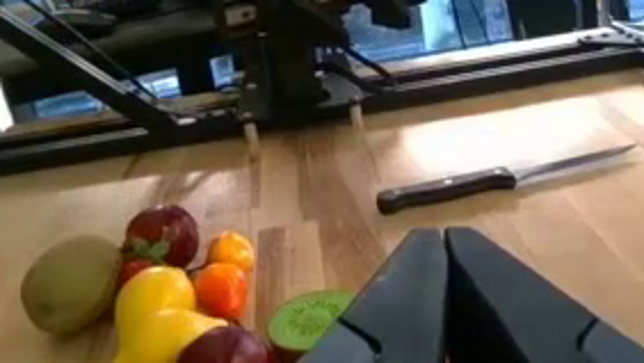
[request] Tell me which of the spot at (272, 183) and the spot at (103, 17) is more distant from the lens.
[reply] Farther: the spot at (103, 17)
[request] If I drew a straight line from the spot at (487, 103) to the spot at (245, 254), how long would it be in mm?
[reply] Best guess: 346 millimeters.
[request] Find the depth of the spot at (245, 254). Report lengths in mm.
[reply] Somewhere near 490 millimeters.
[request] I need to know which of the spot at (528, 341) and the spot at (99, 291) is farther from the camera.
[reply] The spot at (99, 291) sits farther back.
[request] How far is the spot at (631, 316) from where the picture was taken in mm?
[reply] Its depth is about 389 millimeters.
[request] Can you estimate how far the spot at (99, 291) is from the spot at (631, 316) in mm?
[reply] It comes to 307 millimeters.
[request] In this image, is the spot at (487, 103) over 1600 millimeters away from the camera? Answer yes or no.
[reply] no
